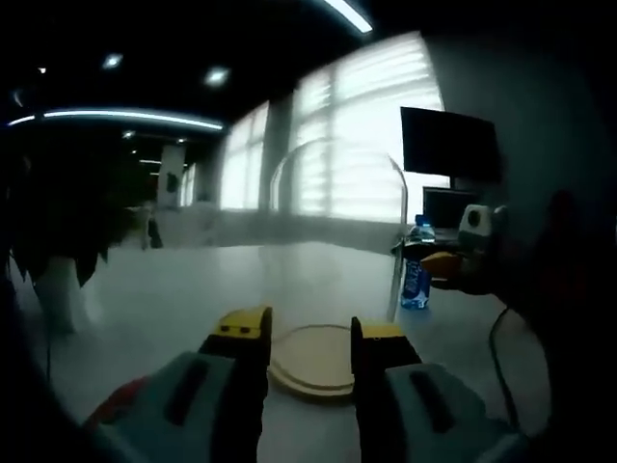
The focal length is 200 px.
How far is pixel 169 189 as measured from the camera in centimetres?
327.5

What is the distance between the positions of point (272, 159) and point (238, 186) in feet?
3.250

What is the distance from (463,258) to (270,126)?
3.037 m

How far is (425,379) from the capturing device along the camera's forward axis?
0.048 metres

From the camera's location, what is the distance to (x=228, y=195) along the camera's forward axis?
352.9 centimetres

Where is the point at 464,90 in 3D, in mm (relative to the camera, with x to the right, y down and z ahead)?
(1159, -1021, 976)

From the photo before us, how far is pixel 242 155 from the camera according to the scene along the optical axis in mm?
3273

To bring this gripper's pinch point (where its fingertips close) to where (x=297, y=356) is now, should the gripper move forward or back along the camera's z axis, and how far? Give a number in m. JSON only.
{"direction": "forward", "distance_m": 0.104}

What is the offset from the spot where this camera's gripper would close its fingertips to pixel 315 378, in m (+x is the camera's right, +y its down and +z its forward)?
(0.005, 0.129, 0.061)

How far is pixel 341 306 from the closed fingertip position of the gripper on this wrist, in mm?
340

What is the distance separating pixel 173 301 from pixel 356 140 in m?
1.838

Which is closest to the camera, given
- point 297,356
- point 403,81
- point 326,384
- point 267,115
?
point 326,384

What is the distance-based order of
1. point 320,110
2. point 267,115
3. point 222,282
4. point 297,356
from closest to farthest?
point 297,356, point 222,282, point 320,110, point 267,115

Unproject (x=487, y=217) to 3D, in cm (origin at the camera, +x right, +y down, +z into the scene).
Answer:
(27.9, -0.9, 23.7)

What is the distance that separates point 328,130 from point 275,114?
118.4 centimetres

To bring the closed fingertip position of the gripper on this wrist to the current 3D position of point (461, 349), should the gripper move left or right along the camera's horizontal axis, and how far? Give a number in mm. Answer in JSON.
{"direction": "right", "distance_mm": 242}

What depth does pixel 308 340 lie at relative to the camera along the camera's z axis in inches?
10.61

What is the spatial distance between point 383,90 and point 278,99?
1764 mm

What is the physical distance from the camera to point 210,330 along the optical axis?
0.275 meters

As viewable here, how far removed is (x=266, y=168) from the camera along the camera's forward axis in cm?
271.5

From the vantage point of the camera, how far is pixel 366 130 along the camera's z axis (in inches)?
65.89

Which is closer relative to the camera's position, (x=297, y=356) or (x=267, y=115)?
(x=297, y=356)

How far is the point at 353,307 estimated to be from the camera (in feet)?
1.386

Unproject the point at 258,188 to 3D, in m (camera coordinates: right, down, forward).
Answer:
(-0.773, -0.494, 2.798)

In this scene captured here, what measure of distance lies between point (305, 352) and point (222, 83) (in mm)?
3412

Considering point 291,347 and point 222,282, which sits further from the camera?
point 222,282

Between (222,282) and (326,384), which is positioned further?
(222,282)
